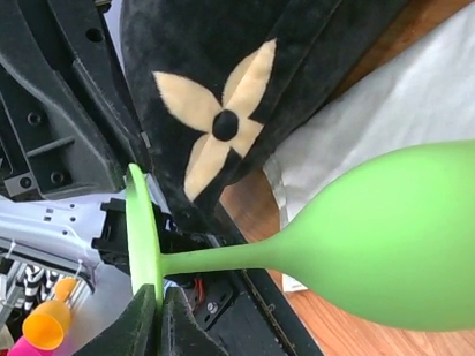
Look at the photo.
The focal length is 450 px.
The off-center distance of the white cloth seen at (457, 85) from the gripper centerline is 9in right.
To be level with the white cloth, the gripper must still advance 10in.
